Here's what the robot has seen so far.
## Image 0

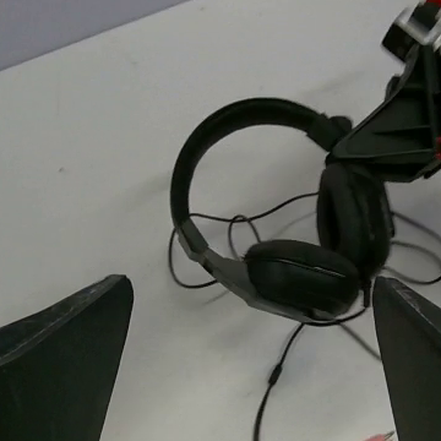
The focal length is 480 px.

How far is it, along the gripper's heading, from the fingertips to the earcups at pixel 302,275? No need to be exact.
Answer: 103 millimeters
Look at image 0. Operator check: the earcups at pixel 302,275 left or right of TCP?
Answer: right
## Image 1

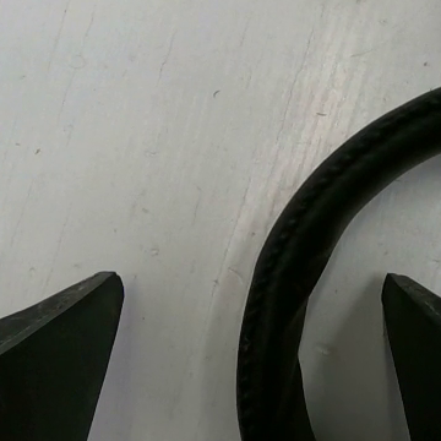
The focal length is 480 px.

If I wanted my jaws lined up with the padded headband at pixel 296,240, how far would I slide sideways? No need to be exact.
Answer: 13 millimeters to the right
